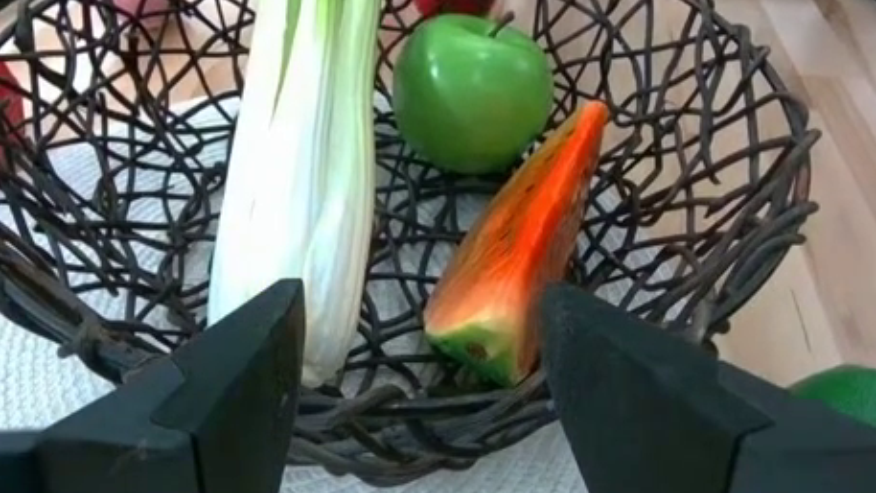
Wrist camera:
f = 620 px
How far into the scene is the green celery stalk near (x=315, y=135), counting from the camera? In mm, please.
225

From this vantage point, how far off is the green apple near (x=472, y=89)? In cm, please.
29.0

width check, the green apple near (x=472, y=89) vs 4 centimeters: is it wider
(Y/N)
Y

